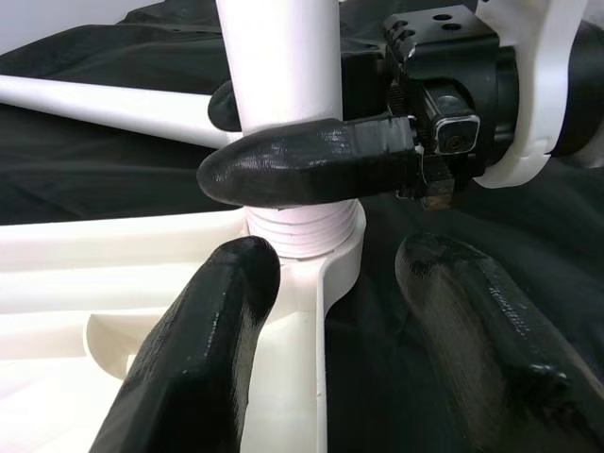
Q1. Depth to the surface at <498, 169>, please. Use m.
A1. 0.131

Q2. Depth to the surface at <255, 68>, please. Use m.
A2. 0.119

Q3. Depth to the surface at <525, 56>, please. Use m.
A3. 0.108

Q4. Depth to the surface at <352, 188>, please. Use m.
A4. 0.115

Q5. Depth to the surface at <538, 84>, please. Use m.
A5. 0.107

Q6. Depth to the surface at <142, 135>, please. Use m.
A6. 0.340

Q7. Depth of the surface at <22, 45> from the viewer? Use m.
A7. 0.480

